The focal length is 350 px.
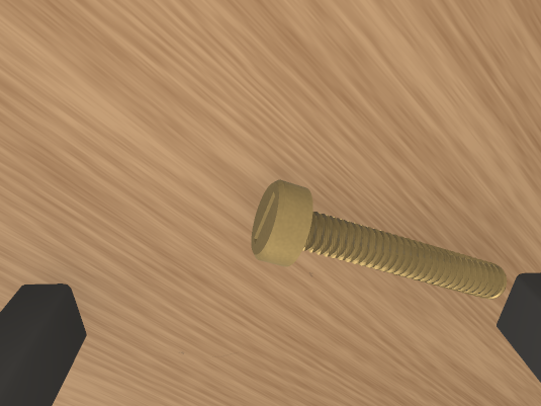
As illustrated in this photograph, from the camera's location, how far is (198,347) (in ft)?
0.36

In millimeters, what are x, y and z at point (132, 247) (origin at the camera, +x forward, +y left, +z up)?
(90, 36, -12)

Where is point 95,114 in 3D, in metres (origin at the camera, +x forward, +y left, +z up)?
(0.074, 0.038, 0.019)

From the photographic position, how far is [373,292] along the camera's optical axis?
10.8 centimetres

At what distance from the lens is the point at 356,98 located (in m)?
0.08

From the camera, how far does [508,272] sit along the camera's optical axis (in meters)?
0.11

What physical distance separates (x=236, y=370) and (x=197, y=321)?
25 mm

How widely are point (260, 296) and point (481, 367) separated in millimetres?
89

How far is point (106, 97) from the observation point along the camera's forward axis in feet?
0.24

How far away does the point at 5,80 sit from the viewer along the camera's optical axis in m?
0.07

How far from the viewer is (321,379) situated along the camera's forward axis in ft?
0.40

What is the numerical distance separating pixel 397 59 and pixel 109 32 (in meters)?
0.06

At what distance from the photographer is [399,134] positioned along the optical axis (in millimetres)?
86
